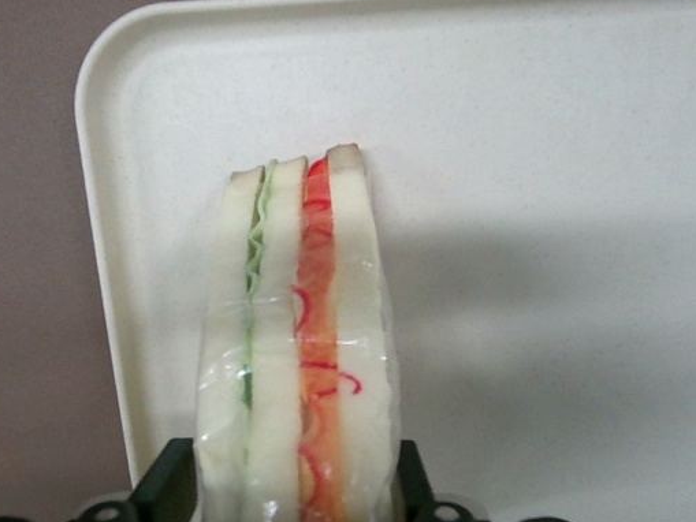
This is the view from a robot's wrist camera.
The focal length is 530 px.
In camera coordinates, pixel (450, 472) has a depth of 20.7 centimetres.
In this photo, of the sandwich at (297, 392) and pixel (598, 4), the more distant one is pixel (598, 4).
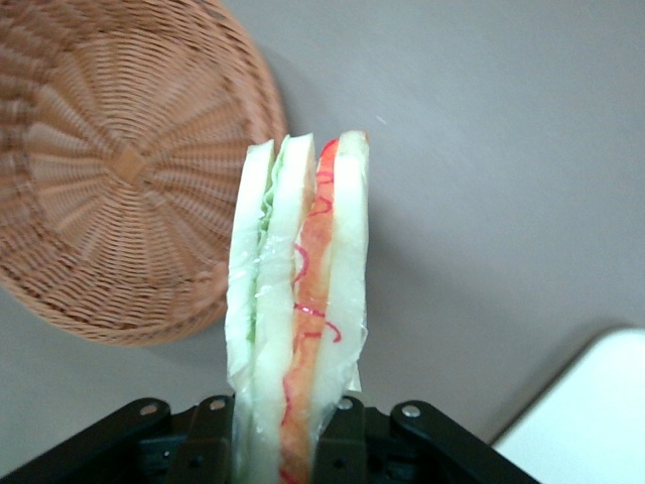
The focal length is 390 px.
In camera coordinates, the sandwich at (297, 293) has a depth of 12.9 centimetres.
